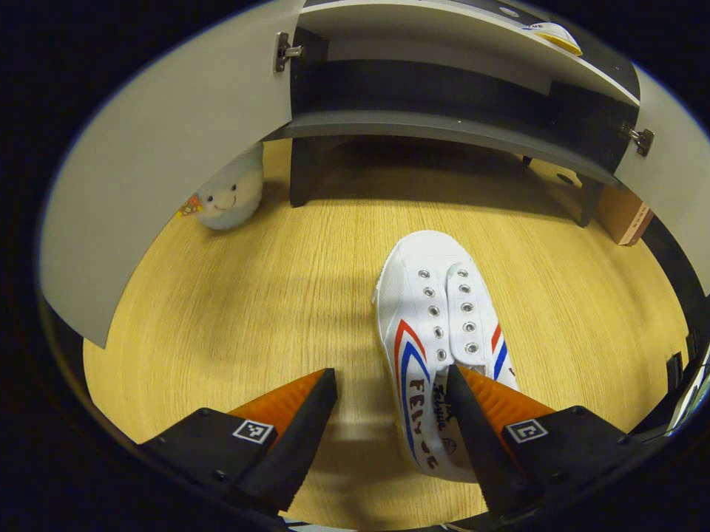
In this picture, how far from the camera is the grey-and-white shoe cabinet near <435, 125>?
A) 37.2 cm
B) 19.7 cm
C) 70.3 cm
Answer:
B
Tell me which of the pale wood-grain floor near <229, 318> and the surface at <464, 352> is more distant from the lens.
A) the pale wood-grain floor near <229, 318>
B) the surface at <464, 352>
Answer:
A
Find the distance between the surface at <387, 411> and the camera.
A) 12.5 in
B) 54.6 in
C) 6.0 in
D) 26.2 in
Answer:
C
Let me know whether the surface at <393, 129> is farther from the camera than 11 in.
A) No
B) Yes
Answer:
A
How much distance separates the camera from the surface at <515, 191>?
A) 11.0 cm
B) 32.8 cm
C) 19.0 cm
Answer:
B
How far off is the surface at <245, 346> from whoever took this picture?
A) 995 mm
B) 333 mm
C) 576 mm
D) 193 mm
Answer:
D
